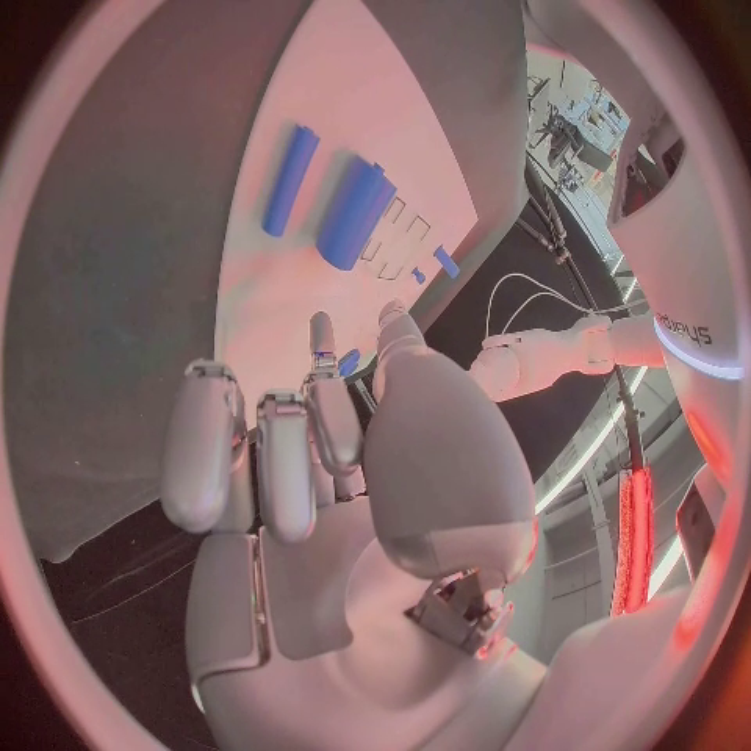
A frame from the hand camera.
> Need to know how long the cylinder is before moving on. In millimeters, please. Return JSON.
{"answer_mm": 62}
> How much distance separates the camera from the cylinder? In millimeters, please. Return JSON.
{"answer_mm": 122}
